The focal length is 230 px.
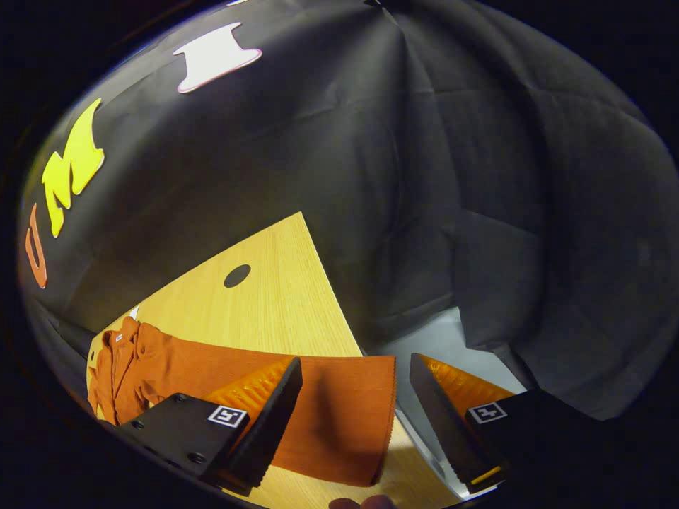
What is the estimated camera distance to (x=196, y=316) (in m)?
0.280

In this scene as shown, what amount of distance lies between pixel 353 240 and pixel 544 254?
0.443 meters

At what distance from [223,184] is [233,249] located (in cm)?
15.4

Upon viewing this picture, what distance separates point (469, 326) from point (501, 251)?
0.377 metres

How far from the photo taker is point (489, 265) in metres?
0.490

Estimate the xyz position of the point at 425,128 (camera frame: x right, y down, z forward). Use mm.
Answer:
(191, -332, 419)

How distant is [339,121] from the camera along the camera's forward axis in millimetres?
393

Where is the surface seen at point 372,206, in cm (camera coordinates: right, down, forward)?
(7.5, -12.5, 50.8)

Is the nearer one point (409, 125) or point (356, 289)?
point (409, 125)

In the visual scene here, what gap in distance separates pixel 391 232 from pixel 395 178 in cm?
15.2

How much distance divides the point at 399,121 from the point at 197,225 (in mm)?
507

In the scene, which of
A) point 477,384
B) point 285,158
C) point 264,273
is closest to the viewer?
point 477,384

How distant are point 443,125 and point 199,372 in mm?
651

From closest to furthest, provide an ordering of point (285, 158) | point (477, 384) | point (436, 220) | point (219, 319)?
1. point (477, 384)
2. point (219, 319)
3. point (285, 158)
4. point (436, 220)

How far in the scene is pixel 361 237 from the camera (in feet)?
1.764

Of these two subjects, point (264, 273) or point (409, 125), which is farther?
point (409, 125)

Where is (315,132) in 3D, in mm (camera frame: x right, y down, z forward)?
(-53, -278, 395)

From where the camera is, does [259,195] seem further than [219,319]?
Yes

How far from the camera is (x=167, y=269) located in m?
0.438

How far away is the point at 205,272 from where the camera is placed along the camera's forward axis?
40.2 cm

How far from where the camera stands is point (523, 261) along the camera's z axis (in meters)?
0.391

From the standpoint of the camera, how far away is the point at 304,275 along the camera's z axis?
0.272m

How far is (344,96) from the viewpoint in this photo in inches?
14.30
